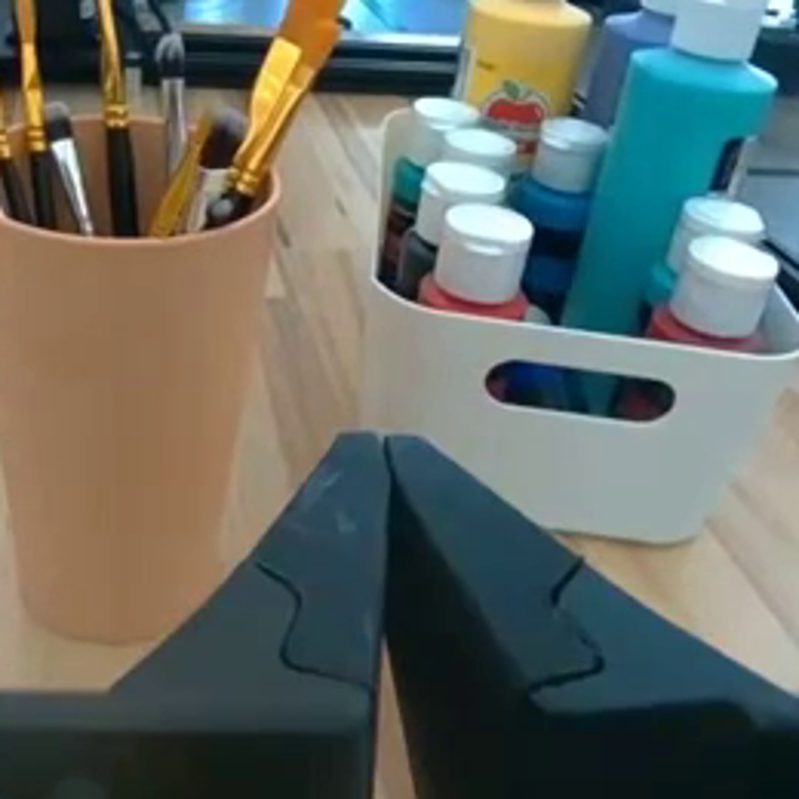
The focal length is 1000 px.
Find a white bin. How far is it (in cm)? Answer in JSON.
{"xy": [619, 477], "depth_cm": 32.2}
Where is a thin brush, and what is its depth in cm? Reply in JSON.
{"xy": [56, 124], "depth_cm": 24.9}
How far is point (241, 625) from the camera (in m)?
0.065
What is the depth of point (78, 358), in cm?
22.4
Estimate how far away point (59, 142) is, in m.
0.248
